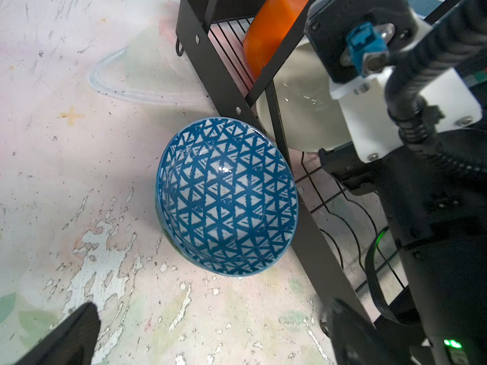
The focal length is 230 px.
The blue triangle-patterned bowl at x=227, y=197 lies ahead of the gripper tips, along the gripper axis, by 13.4 cm.
Centering the tool tip on the blue triangle-patterned bowl at x=227, y=197 calls for a sideways translation of 1.9 cm to the right.
